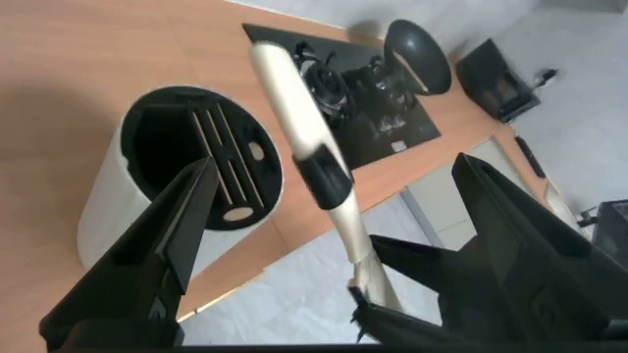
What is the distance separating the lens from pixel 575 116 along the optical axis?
2045mm

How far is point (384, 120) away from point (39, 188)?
35.78 inches

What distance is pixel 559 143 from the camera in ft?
6.816

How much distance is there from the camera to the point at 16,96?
37.0 cm

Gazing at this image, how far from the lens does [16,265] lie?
0.989 ft

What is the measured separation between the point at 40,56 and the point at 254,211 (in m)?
0.387

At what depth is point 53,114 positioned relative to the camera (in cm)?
38.7

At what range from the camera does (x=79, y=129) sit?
15.64 inches

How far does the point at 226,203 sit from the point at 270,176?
0.192ft

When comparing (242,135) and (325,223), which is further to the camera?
(325,223)

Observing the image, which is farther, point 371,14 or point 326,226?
point 371,14

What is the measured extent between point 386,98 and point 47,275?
1036mm

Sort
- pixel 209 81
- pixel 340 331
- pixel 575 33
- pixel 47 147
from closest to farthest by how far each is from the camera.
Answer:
pixel 47 147
pixel 209 81
pixel 340 331
pixel 575 33

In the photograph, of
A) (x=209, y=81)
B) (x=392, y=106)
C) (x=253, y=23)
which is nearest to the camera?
(x=209, y=81)

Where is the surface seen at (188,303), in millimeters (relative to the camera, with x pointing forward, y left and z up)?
(380, 147, -148)

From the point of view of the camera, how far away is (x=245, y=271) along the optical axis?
456 millimetres

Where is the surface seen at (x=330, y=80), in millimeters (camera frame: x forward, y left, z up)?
(836, -49, 261)

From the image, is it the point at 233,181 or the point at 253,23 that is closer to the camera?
the point at 233,181

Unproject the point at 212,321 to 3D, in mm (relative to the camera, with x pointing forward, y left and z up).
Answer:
(1147, 359, -511)

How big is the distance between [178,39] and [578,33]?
2.420m

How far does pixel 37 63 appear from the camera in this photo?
15.90 inches

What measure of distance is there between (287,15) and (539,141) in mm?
1967

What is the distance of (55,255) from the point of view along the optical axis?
324 millimetres
